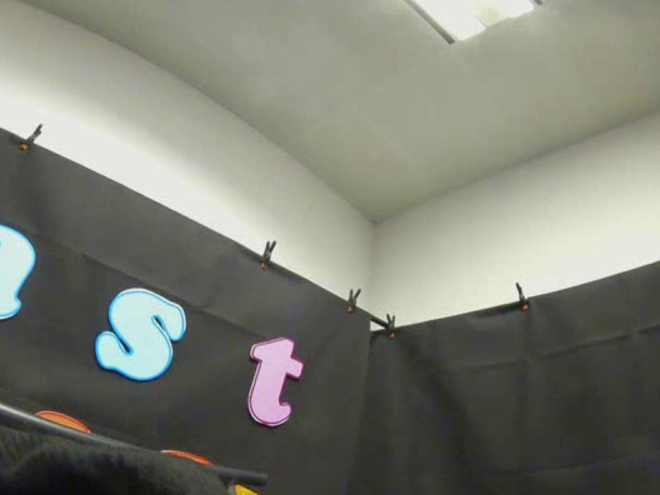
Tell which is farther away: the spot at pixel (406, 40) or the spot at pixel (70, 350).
The spot at pixel (406, 40).

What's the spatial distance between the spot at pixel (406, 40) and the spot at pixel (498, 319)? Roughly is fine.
5 feet.

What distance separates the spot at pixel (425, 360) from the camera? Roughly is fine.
4 feet.

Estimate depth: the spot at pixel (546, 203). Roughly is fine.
6 feet.

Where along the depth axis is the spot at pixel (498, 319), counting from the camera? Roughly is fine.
4 feet.

